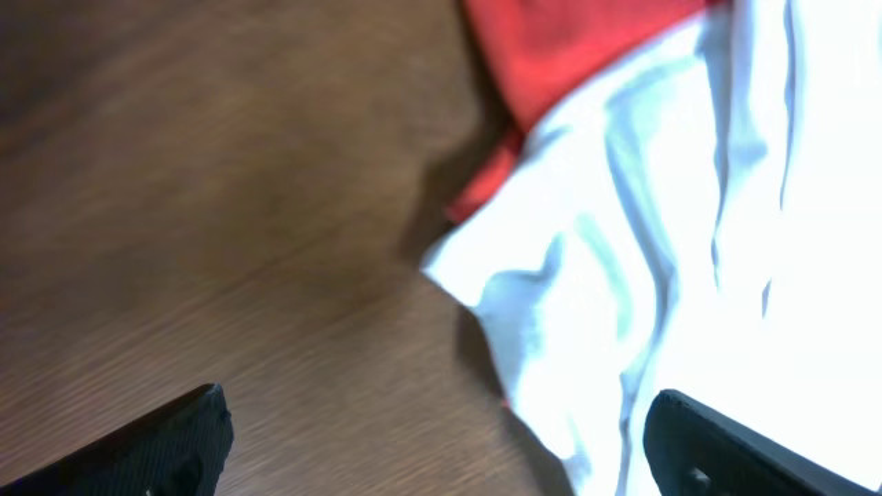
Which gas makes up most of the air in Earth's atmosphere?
Nitrogen

Should the hand be moved left or right to match up with the point at (579,40)?
right

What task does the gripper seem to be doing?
It seems to be handling or folding cloth on a wooden surface.

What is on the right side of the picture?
It is a crumpled piece of white fabric.

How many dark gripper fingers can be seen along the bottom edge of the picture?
There are two gripper fingers.

How far must I push the gripper forward so the fingertips line up with the point at (579,40), in centimetres? Just the number.
8.3

